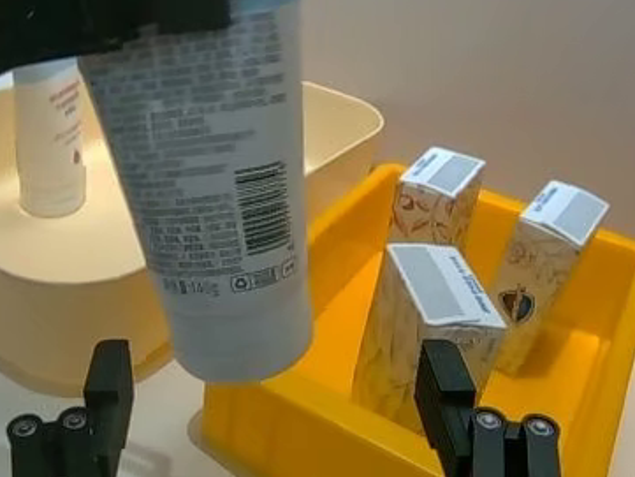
Say the depth of the spot at pixel column 428, row 127. A rough figure will do. Answer in a sentence. The spot at pixel column 428, row 127 lies at roughly 22 inches from the camera.
In this image, is the spot at pixel column 394, row 293 over 30 inches away from the camera? Yes or no? no
How far does the camera sit from the spot at pixel column 231, row 154? A rough figure will do. Answer in a sentence. The estimated depth of the spot at pixel column 231, row 154 from the camera is 7 inches.
Quick one: depth of the spot at pixel column 440, row 62? A rough figure will do. Answer in a sentence. The distance between the lens and the spot at pixel column 440, row 62 is 21 inches.
What's the distance from my viewpoint to the spot at pixel column 539, row 453? A rough figure will do. Answer in a sentence. The z-distance from the camera to the spot at pixel column 539, row 453 is 6 inches.
Identify the one closer to the camera: the spot at pixel column 417, row 335 or the spot at pixel column 477, row 32. Answer in a sentence. Between the spot at pixel column 417, row 335 and the spot at pixel column 477, row 32, the lens is nearest to the spot at pixel column 417, row 335.
